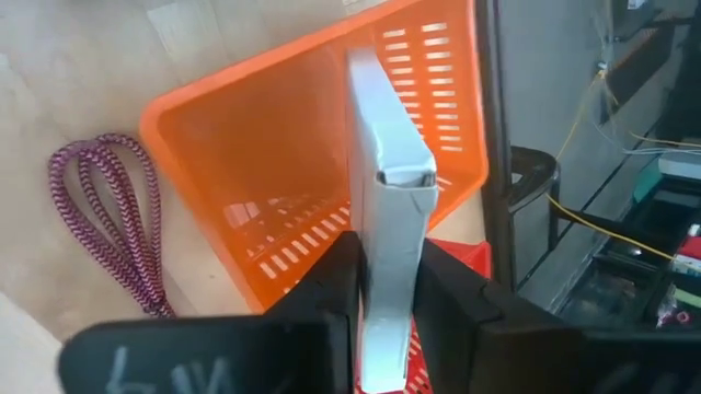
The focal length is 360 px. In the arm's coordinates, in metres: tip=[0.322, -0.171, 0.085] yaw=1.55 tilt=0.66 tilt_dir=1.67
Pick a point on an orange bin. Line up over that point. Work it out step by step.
Orange bin: at (273, 142)
Where the gripper would land: (255, 188)
Error right in the image ~ 0.012 m
Error up in the image ~ 0.022 m
Image right, in the arm's axes = (cos(yaw), sin(yaw)) = (cos(1.55), sin(1.55)) = (0.021, 1.000)
Image up, in the arm's axes = (-sin(yaw), cos(yaw)) = (-1.000, 0.021)
Move = error right * image right + error up * image up = 0.012 * (0.021, 1.000) + 0.022 * (-1.000, 0.021) = (-0.022, 0.012) m
Goal = tip + move = (0.322, -0.171) + (-0.022, 0.012) = (0.300, -0.159) m
Distance to move = sqrt((-0.022)**2 + 0.012**2) = 0.025 m
Lined up before moving (within 0.02 m)? 0.025 >= 0.02, so no
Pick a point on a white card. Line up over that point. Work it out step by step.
White card: at (386, 187)
Where the gripper would land: (255, 188)
Error right in the image ~ -0.023 m (measured parallel to the ground, though from here the point appears right of the landing spot)
Error up in the image ~ 0.030 m
Image right, in the arm's axes = (cos(yaw), sin(yaw)) = (cos(1.55), sin(1.55)) = (0.021, 1.000)
Image up, in the arm's axes = (-sin(yaw), cos(yaw)) = (-1.000, 0.021)
Move = error right * image right + error up * image up = -0.023 * (0.021, 1.000) + 0.030 * (-1.000, 0.021) = (-0.030, -0.022) m
Goal = tip + move = (0.322, -0.171) + (-0.030, -0.022) = (0.292, -0.193) m
Distance to move = sqrt((-0.030)**2 + (-0.022)**2) = 0.037 m
Lined up before moving (within 0.02 m)? 0.037 >= 0.02, so no
